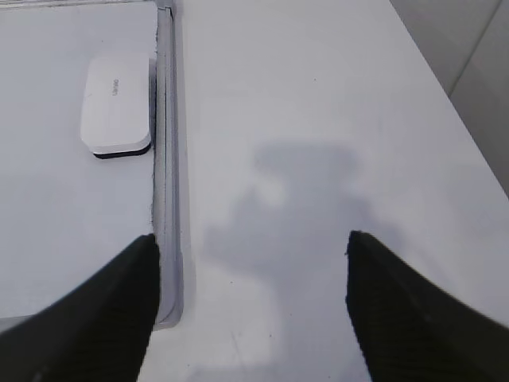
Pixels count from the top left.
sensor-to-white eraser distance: 14.7 in
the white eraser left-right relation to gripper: left
